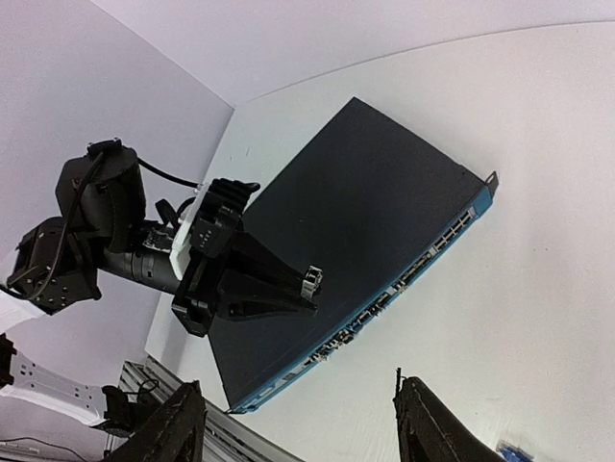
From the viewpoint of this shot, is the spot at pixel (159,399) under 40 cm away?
No
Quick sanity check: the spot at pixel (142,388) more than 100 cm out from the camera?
No
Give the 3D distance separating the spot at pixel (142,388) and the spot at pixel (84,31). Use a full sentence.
The estimated distance from the spot at pixel (84,31) to the spot at pixel (142,388) is 83.6 cm.
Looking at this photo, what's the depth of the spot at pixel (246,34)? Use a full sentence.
The distance from the camera to the spot at pixel (246,34) is 62.3 cm.
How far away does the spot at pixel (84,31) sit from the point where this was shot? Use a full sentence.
From the lens, the spot at pixel (84,31) is about 56.4 cm away.
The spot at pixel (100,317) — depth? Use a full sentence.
The range from the camera to the spot at pixel (100,317) is 64.5 cm.
